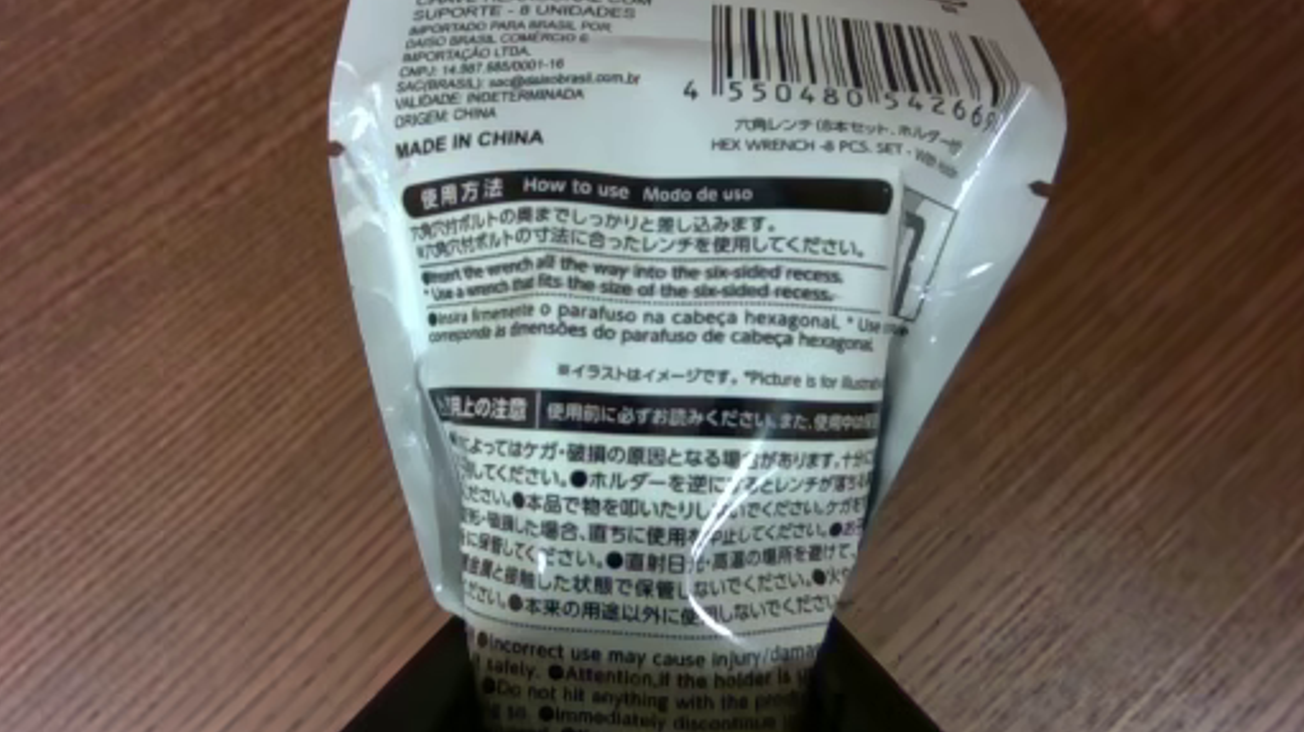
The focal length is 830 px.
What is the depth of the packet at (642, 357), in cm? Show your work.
True size: about 5.8 cm
Edge pixels: (356, 294), (921, 420)
Size in pixels = sqrt((921 - 356)^2 + (420 - 294)^2) = 579 px
Depth = focal length * true size / size in pixels = 830 * 5.8 / 579 = 8.3 cm
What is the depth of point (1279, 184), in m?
0.173
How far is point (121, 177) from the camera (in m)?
0.165
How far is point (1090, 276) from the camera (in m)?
0.167
